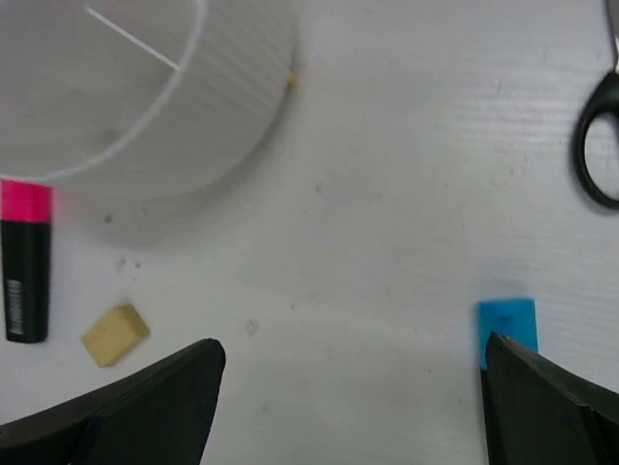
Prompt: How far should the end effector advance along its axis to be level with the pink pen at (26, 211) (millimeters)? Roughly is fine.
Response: The approach depth from the fingertips to the pink pen is about 122 mm.

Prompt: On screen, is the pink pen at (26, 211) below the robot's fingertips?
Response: No.

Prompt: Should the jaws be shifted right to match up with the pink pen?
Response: no

